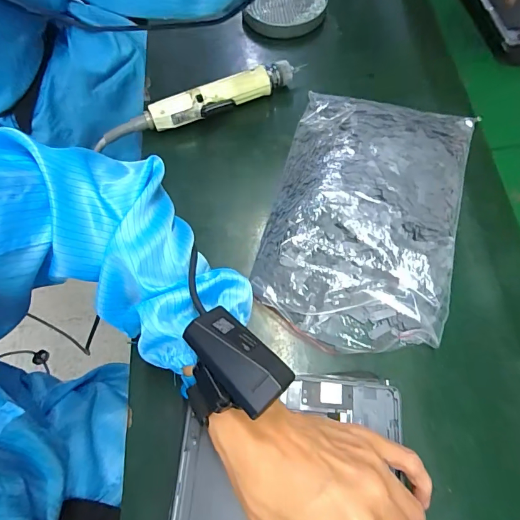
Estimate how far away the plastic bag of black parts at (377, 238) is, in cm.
38.8
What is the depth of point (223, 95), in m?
0.44
